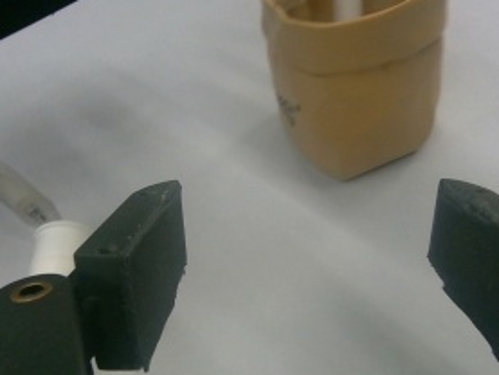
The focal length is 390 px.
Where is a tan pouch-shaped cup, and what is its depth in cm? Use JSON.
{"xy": [353, 67], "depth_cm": 13.5}
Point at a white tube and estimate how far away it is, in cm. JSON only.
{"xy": [60, 235], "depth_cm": 16.7}
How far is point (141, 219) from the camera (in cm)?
8.1
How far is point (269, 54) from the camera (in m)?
0.167
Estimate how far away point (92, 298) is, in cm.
7.0
